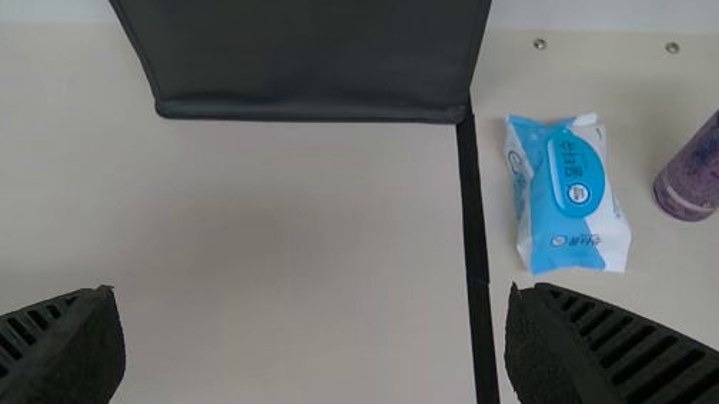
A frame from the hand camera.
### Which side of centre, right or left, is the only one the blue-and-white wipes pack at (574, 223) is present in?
Right.

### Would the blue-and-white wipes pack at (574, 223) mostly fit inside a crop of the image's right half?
Yes.

